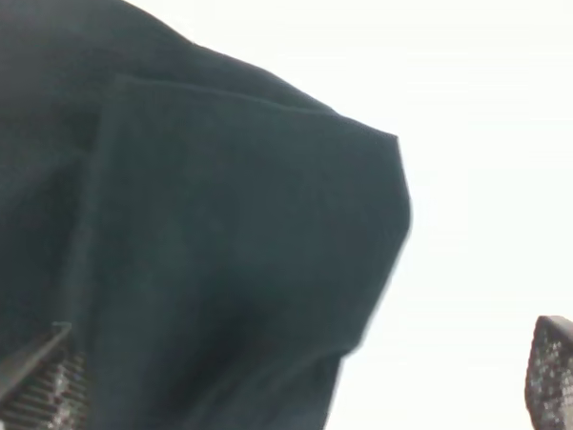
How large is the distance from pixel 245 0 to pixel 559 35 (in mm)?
195

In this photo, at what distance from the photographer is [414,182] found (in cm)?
32.7

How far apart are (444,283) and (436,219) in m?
0.04

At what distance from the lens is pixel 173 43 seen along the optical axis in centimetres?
26.7

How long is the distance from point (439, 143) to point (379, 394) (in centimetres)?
15.0

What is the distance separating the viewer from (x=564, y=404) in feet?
0.37

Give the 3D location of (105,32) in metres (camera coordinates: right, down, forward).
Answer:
(-0.079, -0.080, 0.257)

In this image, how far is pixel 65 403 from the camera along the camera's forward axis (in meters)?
0.12

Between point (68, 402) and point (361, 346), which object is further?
point (361, 346)

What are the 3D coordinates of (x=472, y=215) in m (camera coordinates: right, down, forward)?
(0.110, 0.000, 0.346)

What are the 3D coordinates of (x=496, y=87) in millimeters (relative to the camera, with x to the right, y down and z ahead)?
(120, -73, 336)

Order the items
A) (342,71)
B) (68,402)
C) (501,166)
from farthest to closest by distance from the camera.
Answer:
(501,166) > (342,71) > (68,402)

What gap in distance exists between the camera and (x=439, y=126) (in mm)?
327

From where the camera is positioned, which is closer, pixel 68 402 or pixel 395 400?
pixel 68 402

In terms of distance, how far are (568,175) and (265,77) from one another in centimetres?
20.8

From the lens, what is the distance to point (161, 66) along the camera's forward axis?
265 millimetres

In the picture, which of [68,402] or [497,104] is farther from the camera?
[497,104]

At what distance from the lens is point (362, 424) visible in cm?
34.2

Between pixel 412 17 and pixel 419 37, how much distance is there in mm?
11

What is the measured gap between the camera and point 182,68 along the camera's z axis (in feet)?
0.88

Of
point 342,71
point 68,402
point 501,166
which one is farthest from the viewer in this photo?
point 501,166

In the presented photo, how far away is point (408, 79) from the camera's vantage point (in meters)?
0.32

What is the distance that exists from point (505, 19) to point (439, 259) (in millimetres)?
141
